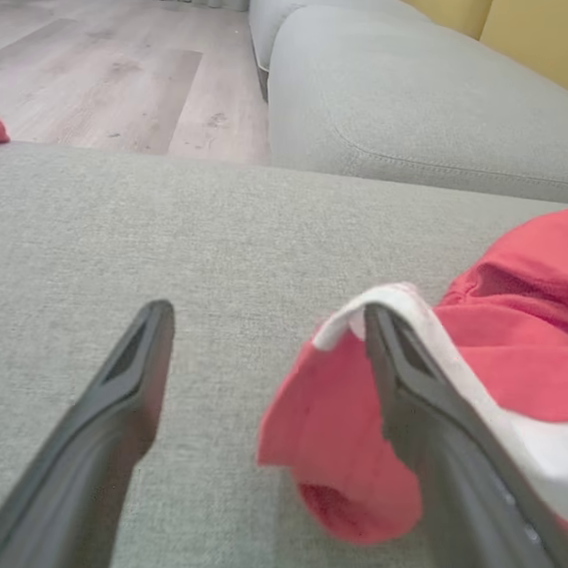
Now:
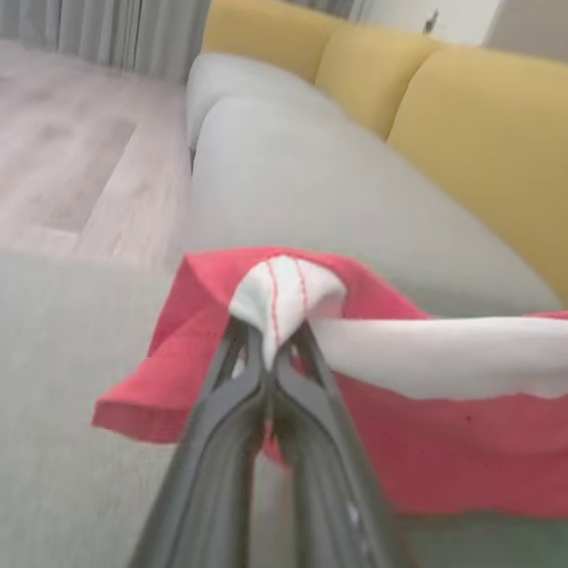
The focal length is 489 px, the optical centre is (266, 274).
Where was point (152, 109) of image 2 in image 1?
[215, 39]
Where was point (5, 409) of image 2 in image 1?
[158, 287]
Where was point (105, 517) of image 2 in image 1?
hidden
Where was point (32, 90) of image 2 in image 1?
[95, 29]
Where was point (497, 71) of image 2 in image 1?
out of view
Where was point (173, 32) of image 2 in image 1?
out of view
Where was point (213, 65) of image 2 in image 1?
out of view
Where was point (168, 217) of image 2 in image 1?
[246, 143]
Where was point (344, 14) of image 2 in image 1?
out of view
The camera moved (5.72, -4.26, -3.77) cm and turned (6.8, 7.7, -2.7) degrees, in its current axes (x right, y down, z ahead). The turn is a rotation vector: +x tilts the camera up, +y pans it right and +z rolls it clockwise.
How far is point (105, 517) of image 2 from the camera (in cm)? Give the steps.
In image 1: hidden, so can't triangulate
Depth ≈ 22.0 cm
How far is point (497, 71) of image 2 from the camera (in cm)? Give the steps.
In image 1: out of view, so can't triangulate
Depth ≈ 116.9 cm
